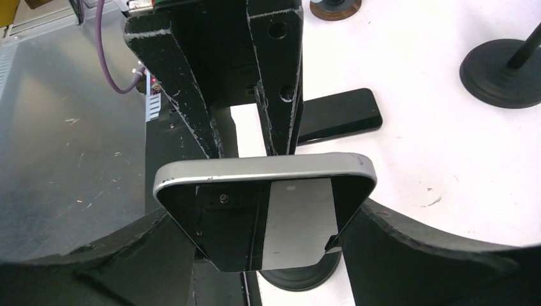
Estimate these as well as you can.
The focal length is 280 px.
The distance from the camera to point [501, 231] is 31 centimeters.
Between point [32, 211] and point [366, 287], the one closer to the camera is point [366, 287].
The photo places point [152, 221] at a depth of 10 centimeters.
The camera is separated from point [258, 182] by 9 centimeters.
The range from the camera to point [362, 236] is 10 centimeters.
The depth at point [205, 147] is 16 centimeters.
